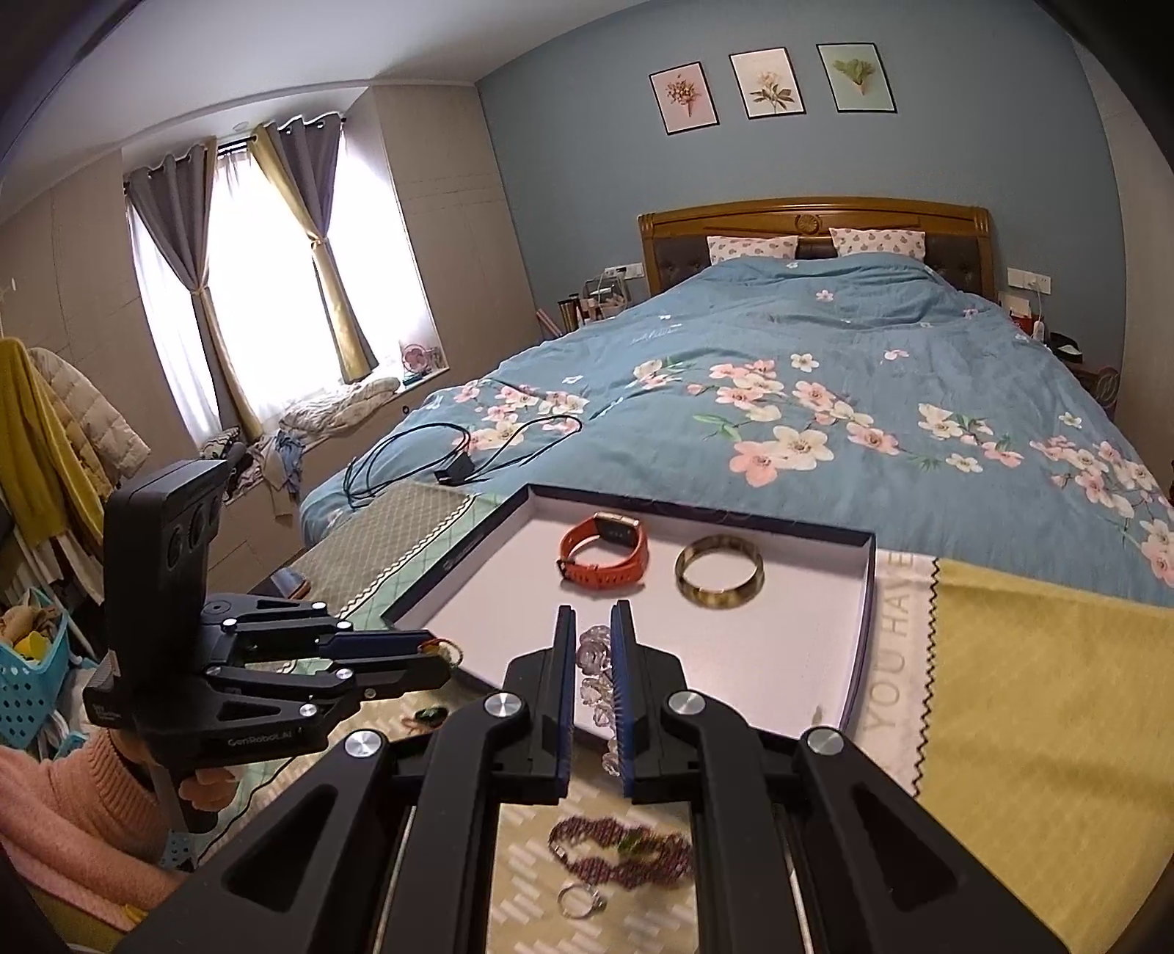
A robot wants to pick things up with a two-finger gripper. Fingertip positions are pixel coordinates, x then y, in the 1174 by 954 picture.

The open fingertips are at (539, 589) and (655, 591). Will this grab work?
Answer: No

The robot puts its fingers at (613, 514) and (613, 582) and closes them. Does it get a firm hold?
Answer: No

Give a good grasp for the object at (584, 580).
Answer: [[546, 574], [660, 544]]

